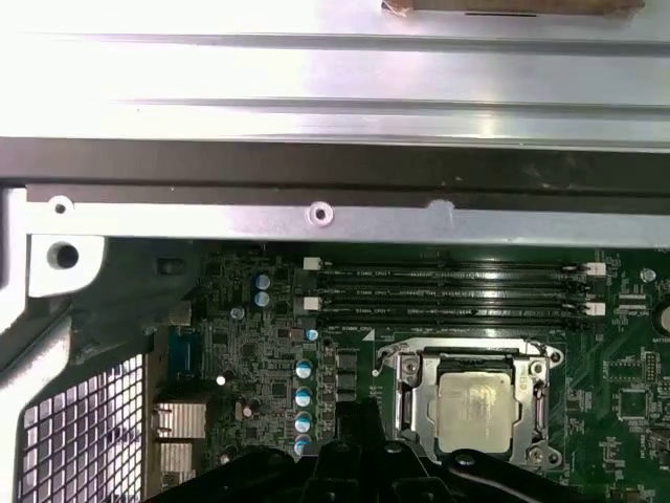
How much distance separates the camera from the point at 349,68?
0.25m

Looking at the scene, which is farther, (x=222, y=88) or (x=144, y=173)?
(x=222, y=88)

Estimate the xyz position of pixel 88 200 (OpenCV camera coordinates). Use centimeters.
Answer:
(-4.7, -1.1, 7.9)

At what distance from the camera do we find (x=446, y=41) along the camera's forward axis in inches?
9.94

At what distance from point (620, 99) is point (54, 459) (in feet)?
1.10

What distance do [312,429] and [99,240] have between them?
7.01 inches

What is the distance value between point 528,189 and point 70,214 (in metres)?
0.09

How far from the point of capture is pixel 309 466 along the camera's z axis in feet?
0.35

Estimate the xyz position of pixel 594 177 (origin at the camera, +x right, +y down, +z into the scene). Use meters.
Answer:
(0.050, -0.015, 0.078)

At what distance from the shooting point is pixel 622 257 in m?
0.23

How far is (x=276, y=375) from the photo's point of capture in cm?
22.7

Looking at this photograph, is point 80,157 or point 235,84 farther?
point 235,84

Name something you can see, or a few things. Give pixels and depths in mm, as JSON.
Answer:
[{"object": "cpu", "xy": [477, 411], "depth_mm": 219}]

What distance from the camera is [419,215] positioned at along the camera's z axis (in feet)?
0.26

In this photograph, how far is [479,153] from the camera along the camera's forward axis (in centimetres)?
7.8

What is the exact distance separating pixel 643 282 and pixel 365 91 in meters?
0.19

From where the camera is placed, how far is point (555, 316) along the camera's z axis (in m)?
0.23

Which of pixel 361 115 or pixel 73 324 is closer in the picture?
pixel 73 324
